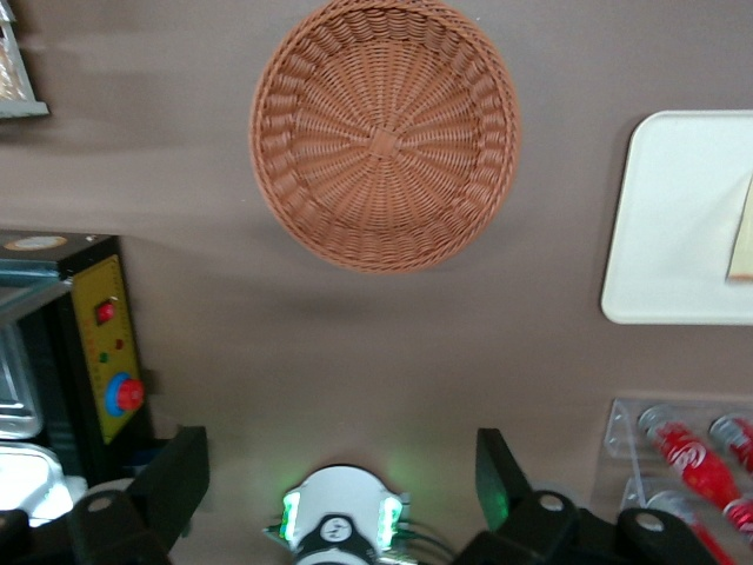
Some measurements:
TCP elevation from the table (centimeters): 43.7
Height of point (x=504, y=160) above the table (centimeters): 5.4
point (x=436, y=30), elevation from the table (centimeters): 4.3
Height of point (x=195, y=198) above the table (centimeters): 0.0
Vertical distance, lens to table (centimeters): 57.0
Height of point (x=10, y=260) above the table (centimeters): 12.4
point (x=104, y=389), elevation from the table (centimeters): 9.4
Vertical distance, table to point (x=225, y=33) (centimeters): 0.0
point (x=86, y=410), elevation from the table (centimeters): 12.6
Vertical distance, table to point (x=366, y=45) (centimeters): 1.5
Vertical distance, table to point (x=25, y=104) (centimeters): 2.7
